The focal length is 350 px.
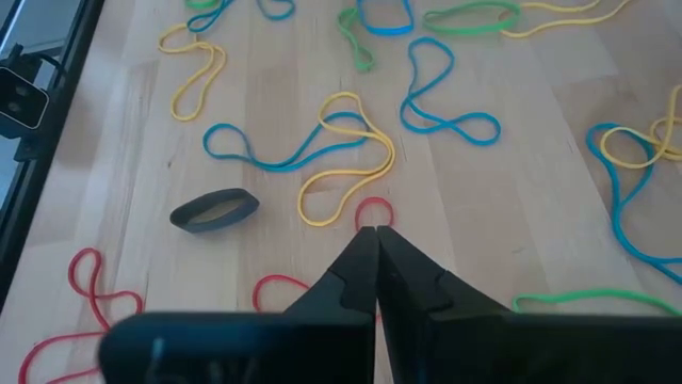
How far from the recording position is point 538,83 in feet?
0.83

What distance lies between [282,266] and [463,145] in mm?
149

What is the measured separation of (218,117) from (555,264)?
26.8 centimetres

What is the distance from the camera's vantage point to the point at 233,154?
0.903 ft

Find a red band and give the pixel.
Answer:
(373, 211)

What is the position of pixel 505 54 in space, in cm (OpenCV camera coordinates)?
(13.0, -10.5, 26.8)

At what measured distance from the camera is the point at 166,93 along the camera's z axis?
0.32 metres

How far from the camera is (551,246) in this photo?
0.20 m

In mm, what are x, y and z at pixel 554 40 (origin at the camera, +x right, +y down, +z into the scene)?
(167, -116, 266)

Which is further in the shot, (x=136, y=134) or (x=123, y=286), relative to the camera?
(x=136, y=134)

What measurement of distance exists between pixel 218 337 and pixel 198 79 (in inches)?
13.01

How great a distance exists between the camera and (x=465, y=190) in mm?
228

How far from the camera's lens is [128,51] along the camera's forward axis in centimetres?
35.7

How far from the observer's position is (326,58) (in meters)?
0.30

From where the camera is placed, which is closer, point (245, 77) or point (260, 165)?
point (260, 165)

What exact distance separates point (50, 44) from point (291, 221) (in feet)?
1.20

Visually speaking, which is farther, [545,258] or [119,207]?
[119,207]

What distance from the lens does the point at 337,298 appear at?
0.06m
